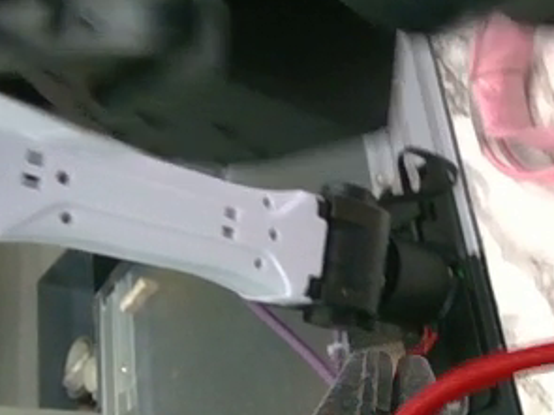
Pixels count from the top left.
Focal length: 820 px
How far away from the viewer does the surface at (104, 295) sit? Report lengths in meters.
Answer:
1.058
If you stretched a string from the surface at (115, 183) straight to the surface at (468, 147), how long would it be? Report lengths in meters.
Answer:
0.296
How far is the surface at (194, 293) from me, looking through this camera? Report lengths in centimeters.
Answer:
89.0
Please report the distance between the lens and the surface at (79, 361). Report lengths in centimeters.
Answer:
257.5
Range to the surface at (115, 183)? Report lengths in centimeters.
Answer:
40.6
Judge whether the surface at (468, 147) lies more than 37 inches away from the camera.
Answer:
No
